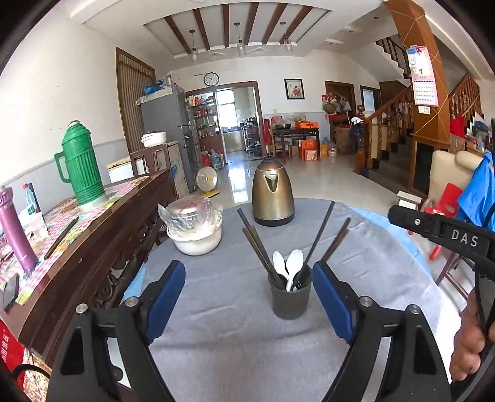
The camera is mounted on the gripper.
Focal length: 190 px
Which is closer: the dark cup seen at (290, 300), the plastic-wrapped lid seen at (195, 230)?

The dark cup

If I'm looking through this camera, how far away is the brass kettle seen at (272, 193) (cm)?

Approximately 61 cm

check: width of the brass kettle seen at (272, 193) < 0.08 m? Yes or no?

No

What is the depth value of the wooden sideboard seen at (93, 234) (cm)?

Approximately 35 cm

